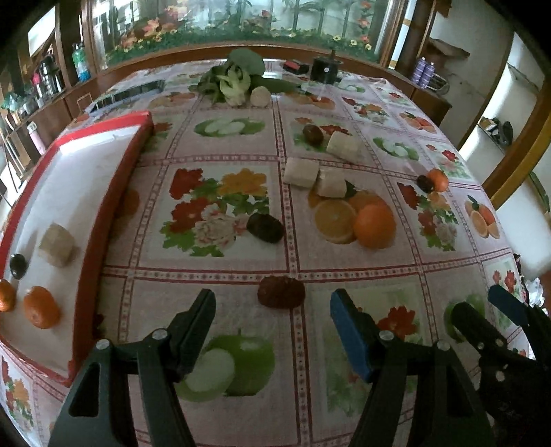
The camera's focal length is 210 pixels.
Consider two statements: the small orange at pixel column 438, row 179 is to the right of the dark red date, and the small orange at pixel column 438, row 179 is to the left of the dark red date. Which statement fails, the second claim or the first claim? the second claim
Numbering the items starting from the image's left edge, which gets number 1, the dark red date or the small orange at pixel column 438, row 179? the dark red date
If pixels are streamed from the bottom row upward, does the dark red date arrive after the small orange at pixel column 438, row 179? no
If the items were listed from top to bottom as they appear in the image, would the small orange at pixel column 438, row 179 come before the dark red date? yes
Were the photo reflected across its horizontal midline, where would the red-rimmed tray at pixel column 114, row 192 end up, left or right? left
